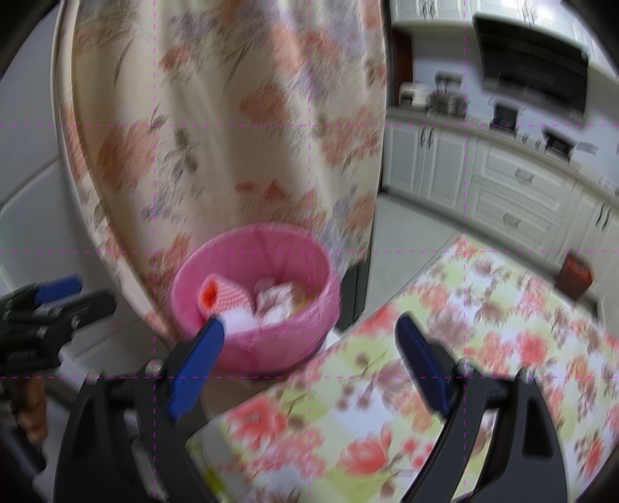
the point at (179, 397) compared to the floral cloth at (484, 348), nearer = the point at (179, 397)
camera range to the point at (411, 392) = 23 centimeters
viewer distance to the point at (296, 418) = 23 centimeters
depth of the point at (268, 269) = 46 centimeters
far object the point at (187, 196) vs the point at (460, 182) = the point at (460, 182)
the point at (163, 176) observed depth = 28 centimeters
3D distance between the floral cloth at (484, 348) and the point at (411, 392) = 13 centimeters
